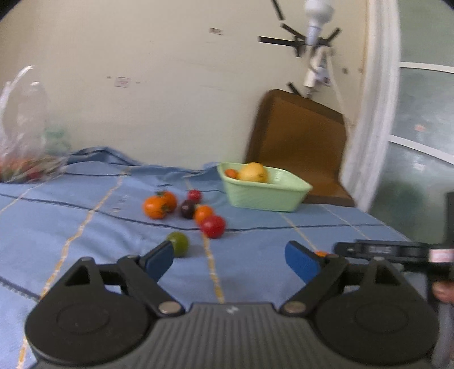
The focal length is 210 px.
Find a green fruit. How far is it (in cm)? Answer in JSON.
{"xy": [180, 242], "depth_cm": 20.5}
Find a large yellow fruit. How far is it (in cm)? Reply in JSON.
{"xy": [254, 172], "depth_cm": 42.6}
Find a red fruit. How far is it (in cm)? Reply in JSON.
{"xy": [213, 226], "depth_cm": 25.2}
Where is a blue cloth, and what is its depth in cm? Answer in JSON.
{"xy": [59, 201], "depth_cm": 23.5}
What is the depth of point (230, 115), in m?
0.512
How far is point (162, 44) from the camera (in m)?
0.388
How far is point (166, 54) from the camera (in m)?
0.401
